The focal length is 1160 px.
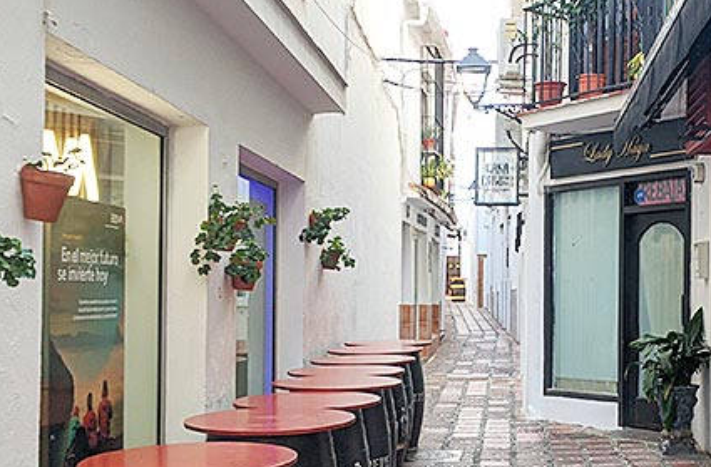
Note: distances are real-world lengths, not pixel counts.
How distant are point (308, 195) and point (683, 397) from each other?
3.92 m

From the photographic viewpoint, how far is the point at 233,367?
7295 millimetres

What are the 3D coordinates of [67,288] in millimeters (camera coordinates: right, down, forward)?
(-1264, 243, 5061)

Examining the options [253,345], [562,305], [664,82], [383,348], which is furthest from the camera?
[562,305]

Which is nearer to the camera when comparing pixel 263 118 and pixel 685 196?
pixel 263 118

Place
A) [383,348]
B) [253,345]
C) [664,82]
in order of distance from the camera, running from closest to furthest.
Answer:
[664,82] < [253,345] < [383,348]

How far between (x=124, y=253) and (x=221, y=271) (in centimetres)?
123

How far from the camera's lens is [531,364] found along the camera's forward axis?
45.2 ft

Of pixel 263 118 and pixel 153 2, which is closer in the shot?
pixel 153 2

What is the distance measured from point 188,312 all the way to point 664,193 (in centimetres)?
692

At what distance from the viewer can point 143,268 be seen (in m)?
6.09

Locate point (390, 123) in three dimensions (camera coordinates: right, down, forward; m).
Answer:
(0.54, -1.69, 17.71)

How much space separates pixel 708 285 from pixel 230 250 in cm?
580

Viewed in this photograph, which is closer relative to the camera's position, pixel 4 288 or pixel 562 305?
pixel 4 288

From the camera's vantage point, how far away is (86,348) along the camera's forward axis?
17.4 feet

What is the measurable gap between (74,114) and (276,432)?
1.67m

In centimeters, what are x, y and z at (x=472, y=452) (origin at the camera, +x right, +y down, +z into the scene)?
(108, 203, 1080)

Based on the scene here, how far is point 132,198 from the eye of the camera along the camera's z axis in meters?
5.98

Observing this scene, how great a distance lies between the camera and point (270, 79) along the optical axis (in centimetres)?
846

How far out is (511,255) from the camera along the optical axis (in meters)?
31.1

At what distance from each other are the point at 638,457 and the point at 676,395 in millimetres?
676

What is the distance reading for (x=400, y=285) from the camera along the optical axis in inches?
792

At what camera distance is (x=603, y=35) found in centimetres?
1232
